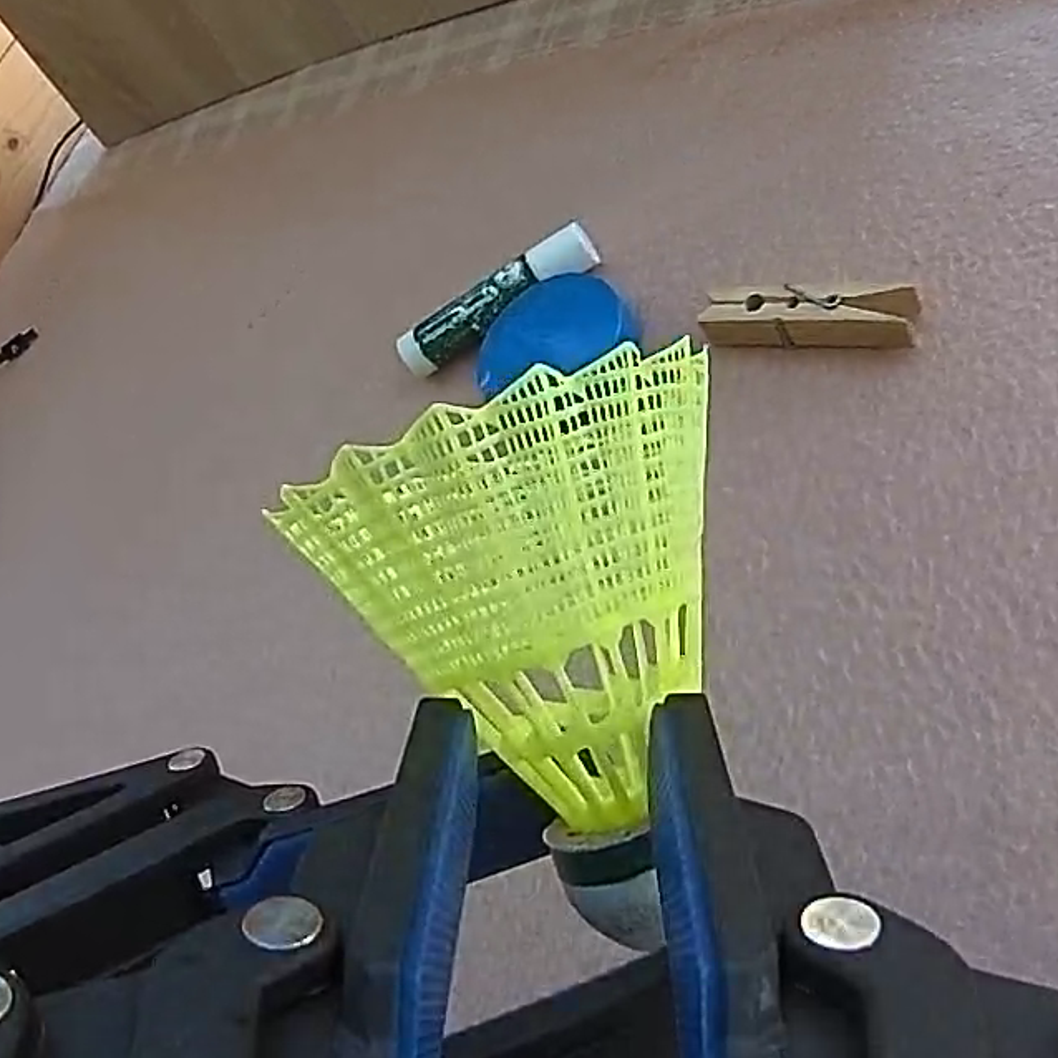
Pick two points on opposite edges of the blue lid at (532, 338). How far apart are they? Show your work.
Actual size ~ 4.9 cm
Opposite edges: (476, 367), (619, 295)
Apparent size = sqrt((619 - 476)**2 + (367 - 295)**2) = 160 px
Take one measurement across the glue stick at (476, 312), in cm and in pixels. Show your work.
Actual size ~ 7.1 cm
Opposite edges: (404, 361), (589, 239)
Apparent size = sqrt((589 - 404)**2 + (361 - 239)**2) = 222 px
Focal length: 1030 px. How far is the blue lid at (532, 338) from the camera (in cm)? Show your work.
Distance from the camera = focal length * actual size / apparent size = 1030 * 4.9 / 160 = 31.5 cm
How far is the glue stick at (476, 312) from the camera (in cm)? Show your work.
Distance from the camera = focal length * actual size / apparent size = 1030 * 7.1 / 222 = 32.9 cm
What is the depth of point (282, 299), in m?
0.412
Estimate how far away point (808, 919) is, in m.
0.076
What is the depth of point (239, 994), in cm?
6.7
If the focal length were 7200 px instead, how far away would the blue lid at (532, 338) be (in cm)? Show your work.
Distance from the camera = focal length * actual size / apparent size = 7200 * 4.9 / 160 = 220.5 cm
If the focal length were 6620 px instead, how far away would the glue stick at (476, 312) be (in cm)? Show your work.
Distance from the camera = focal length * actual size / apparent size = 6620 * 7.1 / 222 = 211.7 cm
